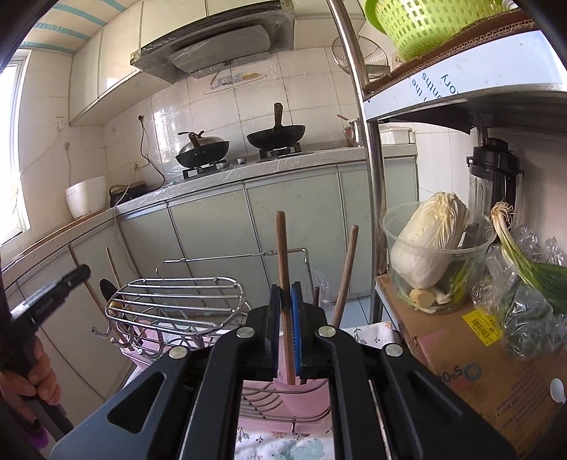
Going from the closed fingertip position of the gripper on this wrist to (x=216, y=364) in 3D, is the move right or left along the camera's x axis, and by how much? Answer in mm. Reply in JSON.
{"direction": "left", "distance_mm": 23}

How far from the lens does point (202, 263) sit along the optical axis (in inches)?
40.56

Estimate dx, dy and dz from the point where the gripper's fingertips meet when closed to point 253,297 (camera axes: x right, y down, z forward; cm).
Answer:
(-15.9, 29.4, 96.4)

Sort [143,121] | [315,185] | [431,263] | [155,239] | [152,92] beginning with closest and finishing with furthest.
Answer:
[431,263] → [315,185] → [155,239] → [152,92] → [143,121]

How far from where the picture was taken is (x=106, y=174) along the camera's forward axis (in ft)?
4.512

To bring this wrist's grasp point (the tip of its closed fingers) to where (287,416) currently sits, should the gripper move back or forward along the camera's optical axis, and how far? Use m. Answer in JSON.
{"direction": "forward", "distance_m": 0.069}

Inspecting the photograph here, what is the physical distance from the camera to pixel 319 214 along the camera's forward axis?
3.027ft

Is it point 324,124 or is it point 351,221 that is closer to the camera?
point 351,221

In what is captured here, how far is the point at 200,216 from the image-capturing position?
941mm

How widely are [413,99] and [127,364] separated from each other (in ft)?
4.721

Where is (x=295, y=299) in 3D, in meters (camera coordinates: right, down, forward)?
(0.006, 0.034, 0.110)

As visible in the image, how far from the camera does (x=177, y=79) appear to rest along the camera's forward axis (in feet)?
3.778

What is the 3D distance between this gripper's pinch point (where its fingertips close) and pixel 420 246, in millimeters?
284

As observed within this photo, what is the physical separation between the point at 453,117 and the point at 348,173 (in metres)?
0.562

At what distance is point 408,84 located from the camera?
18.8cm

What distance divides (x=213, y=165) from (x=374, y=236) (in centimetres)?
101.9

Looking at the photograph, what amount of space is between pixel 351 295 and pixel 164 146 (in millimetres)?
1598

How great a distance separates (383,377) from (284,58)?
1.617 metres

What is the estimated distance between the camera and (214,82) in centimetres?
118.6

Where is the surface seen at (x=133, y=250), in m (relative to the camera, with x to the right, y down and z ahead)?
(-0.853, 0.099, 1.024)

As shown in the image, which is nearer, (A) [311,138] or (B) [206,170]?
(B) [206,170]

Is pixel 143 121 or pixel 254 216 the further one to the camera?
pixel 143 121

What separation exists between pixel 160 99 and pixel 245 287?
4.838 feet

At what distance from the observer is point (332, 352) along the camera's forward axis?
2.75 inches

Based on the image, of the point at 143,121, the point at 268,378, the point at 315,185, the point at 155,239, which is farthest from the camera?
the point at 143,121

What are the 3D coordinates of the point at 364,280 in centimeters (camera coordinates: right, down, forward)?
(40.6, 24.2, 104.4)

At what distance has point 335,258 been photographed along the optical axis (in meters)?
0.997
